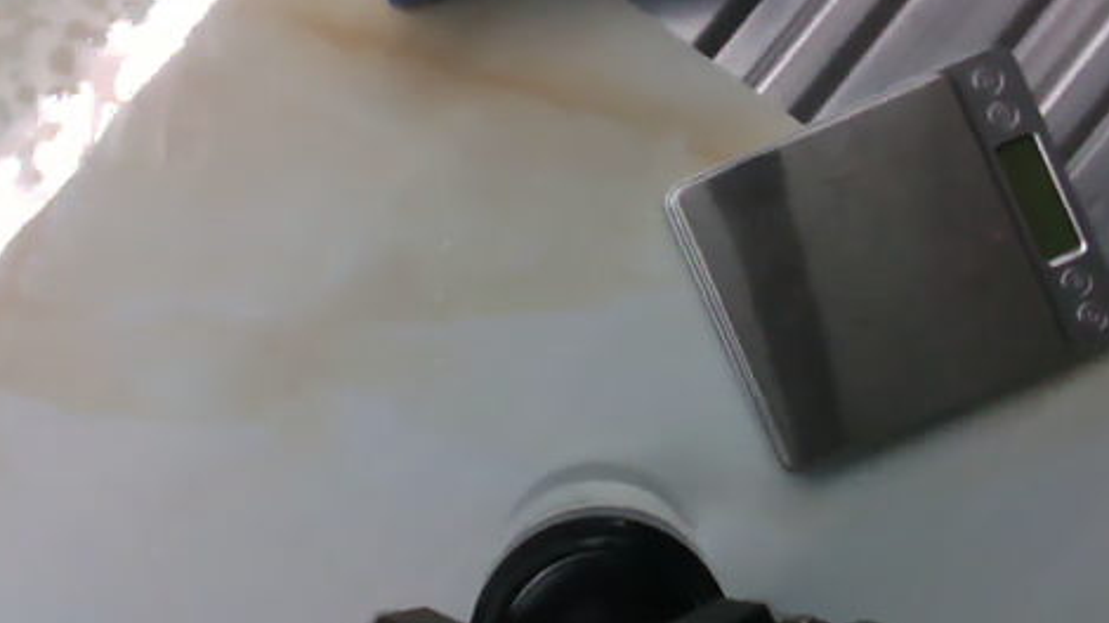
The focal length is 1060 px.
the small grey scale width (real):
125 millimetres
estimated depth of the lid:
249 millimetres
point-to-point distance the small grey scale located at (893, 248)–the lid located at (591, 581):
165 millimetres
